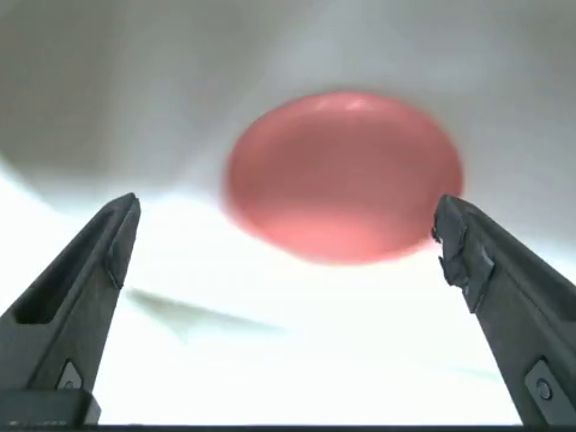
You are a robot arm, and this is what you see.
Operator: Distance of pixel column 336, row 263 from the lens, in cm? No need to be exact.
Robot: 24 cm
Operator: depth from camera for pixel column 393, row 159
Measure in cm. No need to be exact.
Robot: 28 cm
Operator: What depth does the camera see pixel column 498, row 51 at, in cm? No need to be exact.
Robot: 33 cm
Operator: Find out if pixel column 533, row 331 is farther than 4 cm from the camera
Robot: yes
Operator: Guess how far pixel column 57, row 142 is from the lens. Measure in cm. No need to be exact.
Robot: 35 cm
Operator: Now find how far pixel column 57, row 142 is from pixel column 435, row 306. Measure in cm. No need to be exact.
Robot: 35 cm
